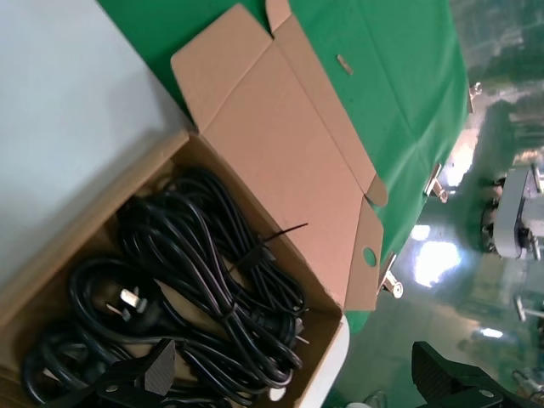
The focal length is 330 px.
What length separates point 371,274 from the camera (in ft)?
1.31

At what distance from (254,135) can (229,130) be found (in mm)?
32

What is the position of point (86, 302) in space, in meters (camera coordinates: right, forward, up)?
(-0.119, 0.210, -0.061)

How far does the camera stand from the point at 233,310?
9.69 inches

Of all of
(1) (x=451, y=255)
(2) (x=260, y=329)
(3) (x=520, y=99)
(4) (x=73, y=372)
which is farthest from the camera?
(3) (x=520, y=99)

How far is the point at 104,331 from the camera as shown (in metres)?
0.21

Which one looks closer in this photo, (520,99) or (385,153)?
(385,153)

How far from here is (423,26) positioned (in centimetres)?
56.1

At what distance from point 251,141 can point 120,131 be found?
0.333 feet

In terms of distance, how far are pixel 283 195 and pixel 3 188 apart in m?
0.20

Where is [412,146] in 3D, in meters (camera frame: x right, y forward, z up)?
(0.231, 0.552, 0.099)

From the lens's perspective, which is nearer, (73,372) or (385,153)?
(73,372)

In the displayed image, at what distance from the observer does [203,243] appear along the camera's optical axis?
247 mm

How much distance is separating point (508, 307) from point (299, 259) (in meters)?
4.28

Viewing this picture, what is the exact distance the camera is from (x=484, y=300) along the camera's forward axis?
3189 mm

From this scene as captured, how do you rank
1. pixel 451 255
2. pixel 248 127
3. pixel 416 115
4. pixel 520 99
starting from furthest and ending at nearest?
pixel 520 99
pixel 451 255
pixel 416 115
pixel 248 127

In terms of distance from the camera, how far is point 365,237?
421 mm

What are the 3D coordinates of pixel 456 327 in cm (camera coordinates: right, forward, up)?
(155.4, 280.1, -103.2)

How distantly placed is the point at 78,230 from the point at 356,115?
14.55 inches

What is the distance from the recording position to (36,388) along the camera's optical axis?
202mm

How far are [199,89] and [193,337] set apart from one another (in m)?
0.19

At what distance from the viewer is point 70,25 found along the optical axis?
22.2 cm

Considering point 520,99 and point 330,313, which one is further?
point 520,99
